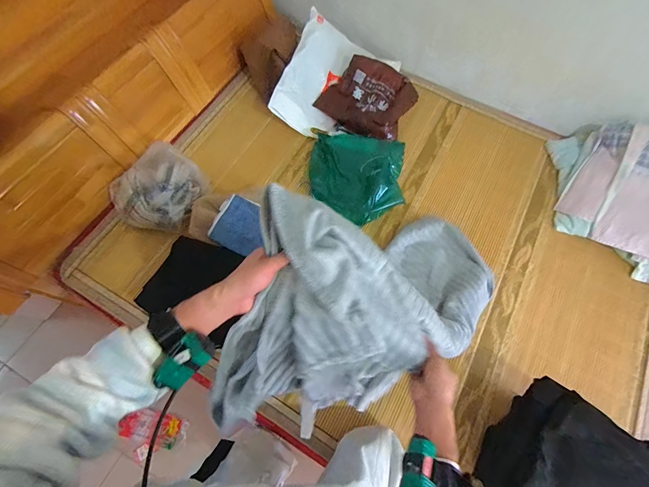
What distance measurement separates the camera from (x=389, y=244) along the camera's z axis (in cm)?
111.6

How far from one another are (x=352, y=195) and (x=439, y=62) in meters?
0.741

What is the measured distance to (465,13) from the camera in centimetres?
122.6

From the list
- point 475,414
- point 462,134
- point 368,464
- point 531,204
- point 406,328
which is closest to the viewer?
point 406,328

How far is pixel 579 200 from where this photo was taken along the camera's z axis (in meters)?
1.188

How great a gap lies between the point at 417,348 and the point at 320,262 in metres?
0.235

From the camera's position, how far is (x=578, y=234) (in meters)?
1.123

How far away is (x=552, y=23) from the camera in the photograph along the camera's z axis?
1124mm

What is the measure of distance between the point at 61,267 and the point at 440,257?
1.231m

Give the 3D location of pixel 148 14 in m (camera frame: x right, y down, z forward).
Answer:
(-0.607, -0.792, 1.126)

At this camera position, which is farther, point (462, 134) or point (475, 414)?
point (462, 134)

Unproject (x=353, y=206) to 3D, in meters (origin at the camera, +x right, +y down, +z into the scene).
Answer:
(0.097, -0.122, 1.089)

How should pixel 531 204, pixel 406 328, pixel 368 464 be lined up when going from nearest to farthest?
pixel 406 328 < pixel 368 464 < pixel 531 204

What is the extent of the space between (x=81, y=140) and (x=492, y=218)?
1408 mm

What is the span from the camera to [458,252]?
107.2cm

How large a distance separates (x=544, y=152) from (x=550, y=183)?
0.469 feet

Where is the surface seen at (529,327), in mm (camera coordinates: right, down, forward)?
(645, 264, 1025)

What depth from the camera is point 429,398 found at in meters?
0.498

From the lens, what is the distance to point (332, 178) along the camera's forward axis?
115.4cm

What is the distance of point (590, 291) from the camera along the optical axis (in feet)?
3.504

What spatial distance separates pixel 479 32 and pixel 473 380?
1.256 m

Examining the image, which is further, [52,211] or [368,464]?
[52,211]

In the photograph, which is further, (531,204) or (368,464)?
(531,204)
